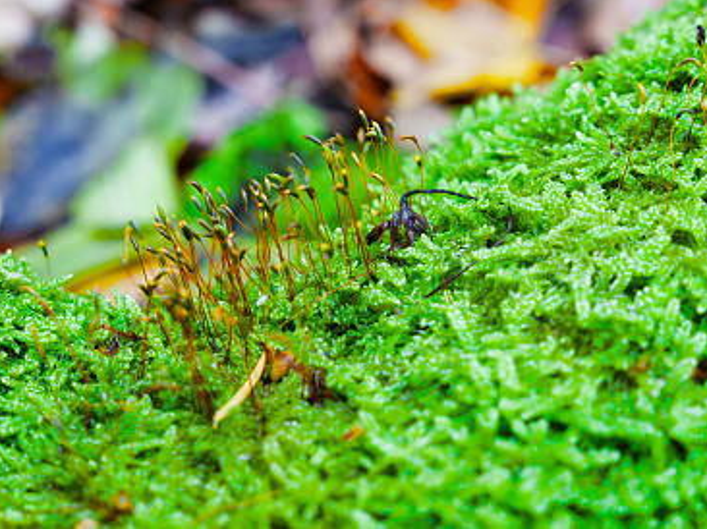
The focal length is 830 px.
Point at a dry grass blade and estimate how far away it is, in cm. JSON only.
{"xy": [242, 390], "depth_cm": 13.7}
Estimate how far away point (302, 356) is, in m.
0.14
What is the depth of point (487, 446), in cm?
12.0
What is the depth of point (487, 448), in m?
0.12
